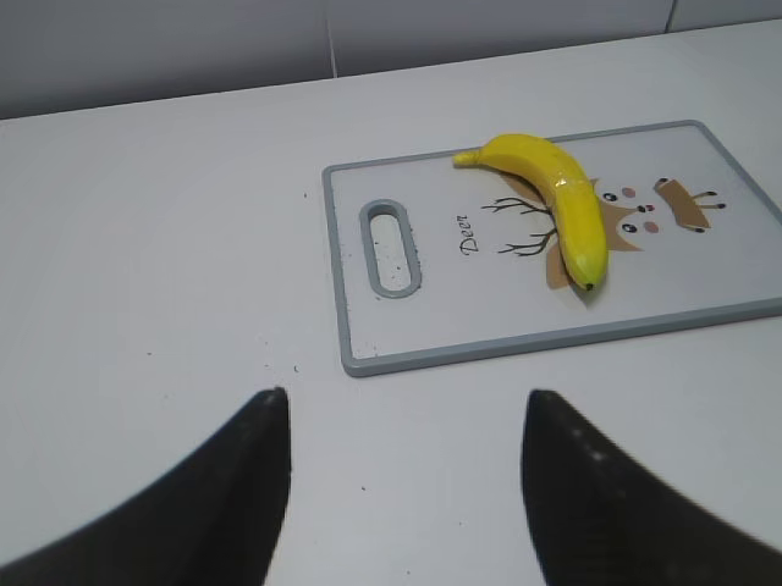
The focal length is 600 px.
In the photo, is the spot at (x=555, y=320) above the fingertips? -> Yes.
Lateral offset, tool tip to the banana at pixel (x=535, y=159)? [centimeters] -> About 11.4 cm right, I think.
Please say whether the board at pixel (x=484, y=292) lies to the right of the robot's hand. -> Yes.
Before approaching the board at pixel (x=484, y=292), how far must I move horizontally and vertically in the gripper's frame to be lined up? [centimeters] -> You'd move 6.3 cm right and 9.8 cm down.
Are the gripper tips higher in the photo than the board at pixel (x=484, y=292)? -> No.
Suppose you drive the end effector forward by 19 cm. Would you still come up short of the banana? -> Yes.
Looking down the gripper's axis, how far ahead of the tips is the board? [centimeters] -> Approximately 31.8 cm.
